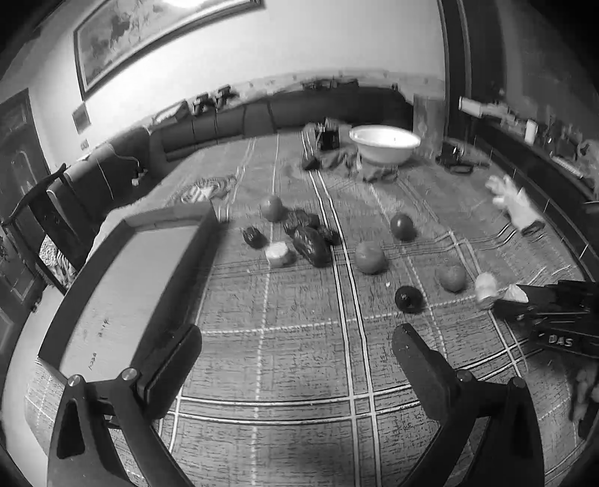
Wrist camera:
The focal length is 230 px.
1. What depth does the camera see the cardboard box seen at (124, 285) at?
247 mm
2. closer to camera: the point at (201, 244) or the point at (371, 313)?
the point at (371, 313)
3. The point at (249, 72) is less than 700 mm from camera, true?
nope
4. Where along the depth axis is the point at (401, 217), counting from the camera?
241 mm
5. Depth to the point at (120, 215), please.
841 mm
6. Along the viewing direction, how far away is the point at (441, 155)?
406 mm
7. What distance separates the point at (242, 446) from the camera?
119 mm
